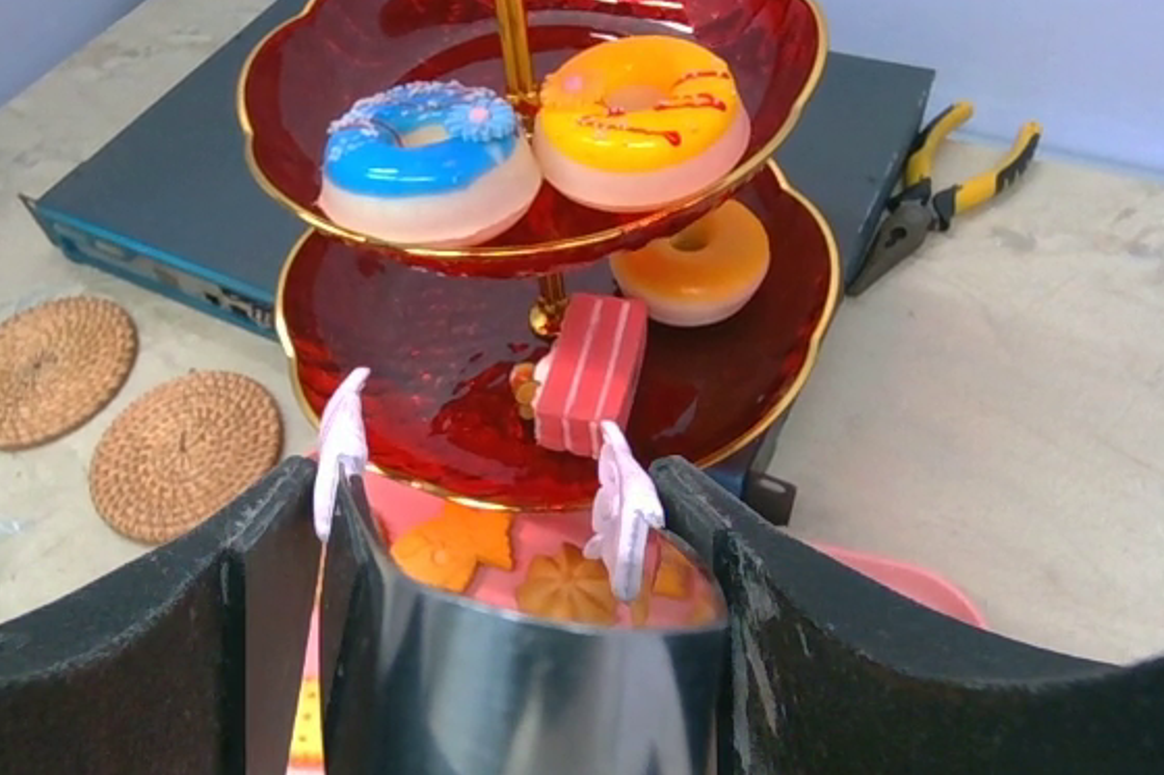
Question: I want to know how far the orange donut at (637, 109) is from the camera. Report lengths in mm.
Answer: 276

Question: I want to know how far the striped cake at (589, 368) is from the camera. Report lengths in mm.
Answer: 361

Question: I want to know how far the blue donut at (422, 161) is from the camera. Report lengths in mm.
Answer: 267

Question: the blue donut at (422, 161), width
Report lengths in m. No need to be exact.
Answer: 0.07

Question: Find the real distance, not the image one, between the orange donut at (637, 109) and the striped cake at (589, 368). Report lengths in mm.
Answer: 115

